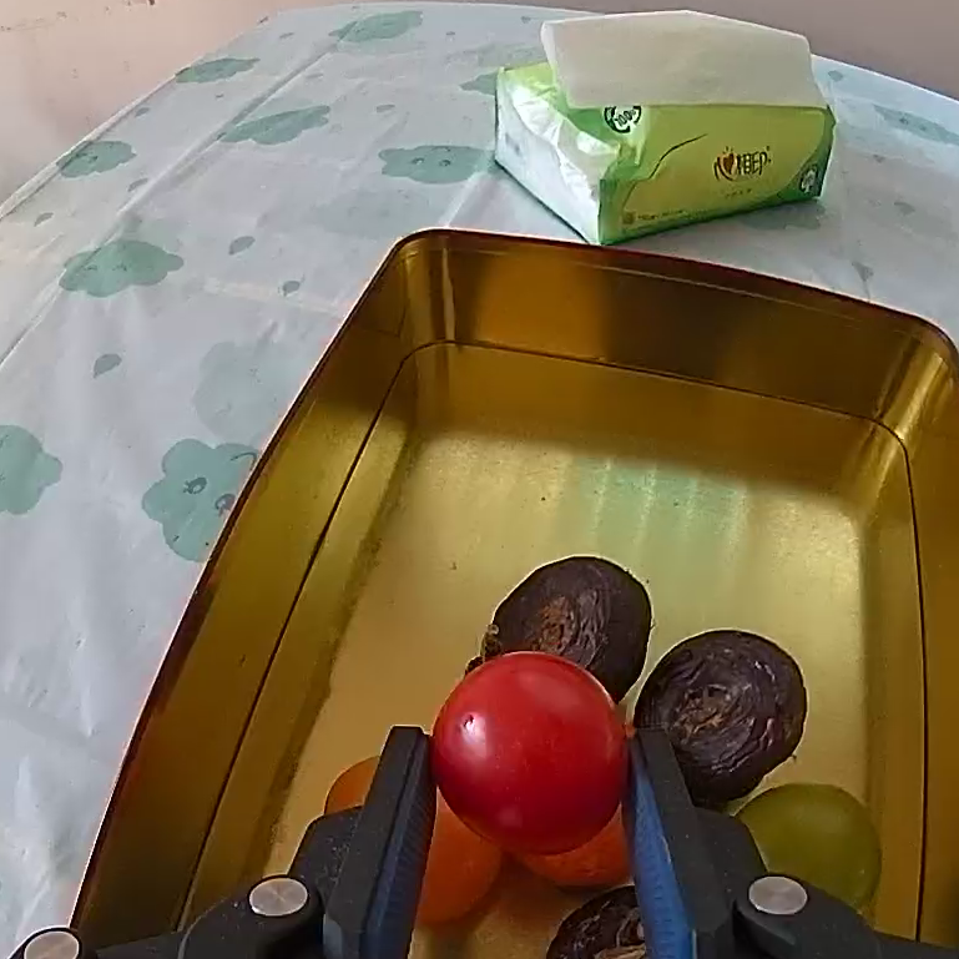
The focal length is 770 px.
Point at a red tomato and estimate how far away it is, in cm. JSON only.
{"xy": [524, 740], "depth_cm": 10.6}
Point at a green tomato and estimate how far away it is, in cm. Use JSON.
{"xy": [816, 836], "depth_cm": 14.0}
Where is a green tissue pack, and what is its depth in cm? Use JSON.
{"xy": [629, 160], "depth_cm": 27.2}
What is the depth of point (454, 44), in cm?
44.7
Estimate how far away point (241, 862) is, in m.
0.164
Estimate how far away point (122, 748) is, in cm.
18.0
